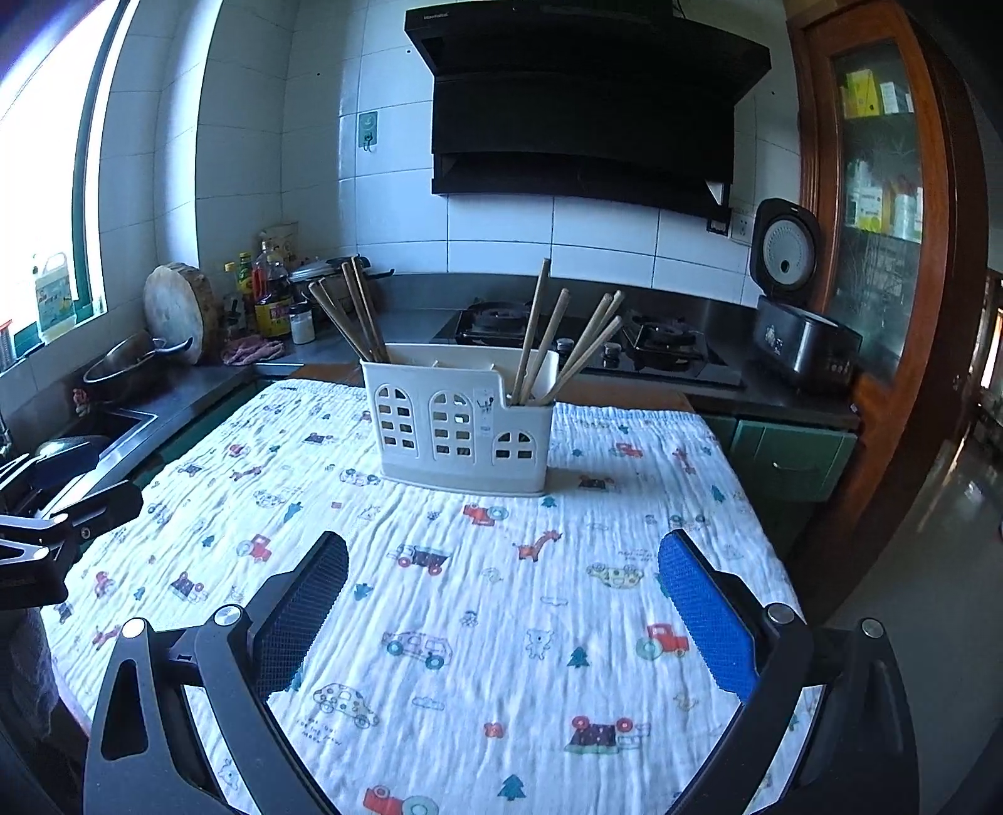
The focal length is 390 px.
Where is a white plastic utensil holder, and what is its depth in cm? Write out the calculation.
Location: (464, 420)
Edge pixels: (370, 414), (550, 424)
Apparent size = √((550 - 370)² + (424 - 414)²) = 180 px
True size ≈ 18.5 cm
Depth = focal length · true size / apparent size = 390 · 18.5 / 180 = 40.1 cm
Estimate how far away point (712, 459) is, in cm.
47.0
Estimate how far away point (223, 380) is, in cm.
73.0
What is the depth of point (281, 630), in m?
0.067
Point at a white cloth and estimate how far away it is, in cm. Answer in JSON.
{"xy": [438, 595], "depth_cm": 29.1}
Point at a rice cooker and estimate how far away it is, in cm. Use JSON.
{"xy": [797, 313], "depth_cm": 70.5}
